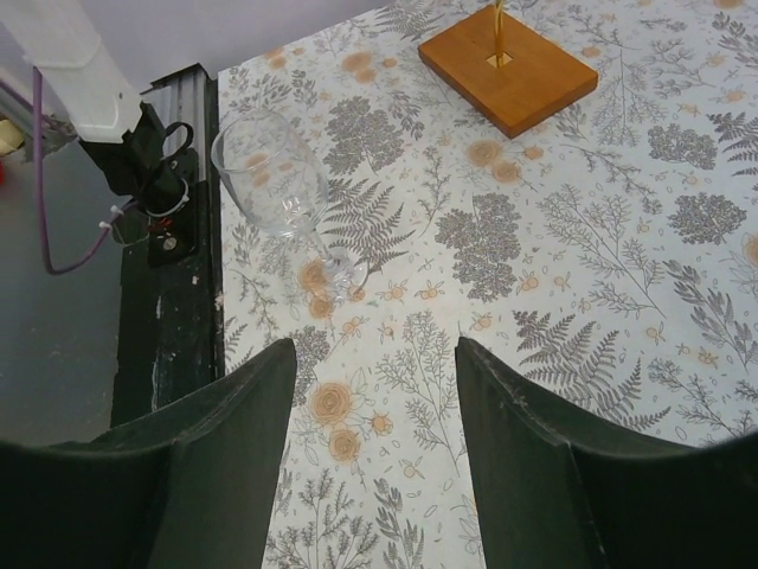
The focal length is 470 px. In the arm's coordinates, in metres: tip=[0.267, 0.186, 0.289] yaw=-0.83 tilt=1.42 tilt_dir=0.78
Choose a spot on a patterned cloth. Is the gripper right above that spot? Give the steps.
Patterned cloth: pixel (585, 245)
Where the gripper would land: (459, 483)
Error right in the image ≈ 0.139 m
Error up in the image ≈ 0.207 m
Image right, in the arm's axes = (cos(yaw), sin(yaw)) = (cos(-0.83), sin(-0.83)) = (0.675, -0.738)
Image up, in the arm's axes = (-sin(yaw), cos(yaw)) = (0.738, 0.675)
Move = error right × image right + error up × image up = 0.139 × (0.675, -0.738) + 0.207 × (0.738, 0.675) = (0.247, 0.037) m
Goal = tip + move = (0.267, 0.186) + (0.247, 0.037) = (0.514, 0.223) m
Distance to move = √(0.247² + 0.037²) = 0.250 m
Lined up (within 0.02 m)? 0.250 ≥ 0.02, so no
